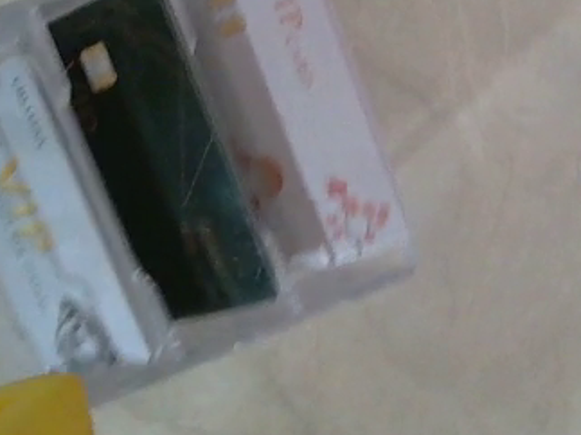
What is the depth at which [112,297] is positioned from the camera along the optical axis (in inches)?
7.66

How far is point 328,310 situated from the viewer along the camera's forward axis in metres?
0.256

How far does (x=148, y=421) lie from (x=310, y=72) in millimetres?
131

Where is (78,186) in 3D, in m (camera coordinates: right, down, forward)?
(-0.054, -0.009, 0.188)

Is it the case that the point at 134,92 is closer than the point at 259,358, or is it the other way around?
the point at 134,92

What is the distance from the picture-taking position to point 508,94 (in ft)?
0.871

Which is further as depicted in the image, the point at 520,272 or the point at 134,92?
the point at 520,272

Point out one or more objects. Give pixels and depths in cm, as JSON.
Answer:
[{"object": "credit cards", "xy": [143, 160], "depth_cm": 19.1}]

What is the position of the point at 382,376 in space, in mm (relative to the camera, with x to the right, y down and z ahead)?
(34, 58, 264)

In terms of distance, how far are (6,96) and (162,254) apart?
0.186 feet

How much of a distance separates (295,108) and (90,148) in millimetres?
54

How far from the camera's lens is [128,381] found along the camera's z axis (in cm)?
20.3

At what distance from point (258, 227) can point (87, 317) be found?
52mm

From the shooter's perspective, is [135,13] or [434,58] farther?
[434,58]

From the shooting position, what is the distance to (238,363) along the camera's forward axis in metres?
0.250

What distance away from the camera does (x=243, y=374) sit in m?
0.251

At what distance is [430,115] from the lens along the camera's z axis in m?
0.259

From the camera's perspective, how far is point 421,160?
259mm
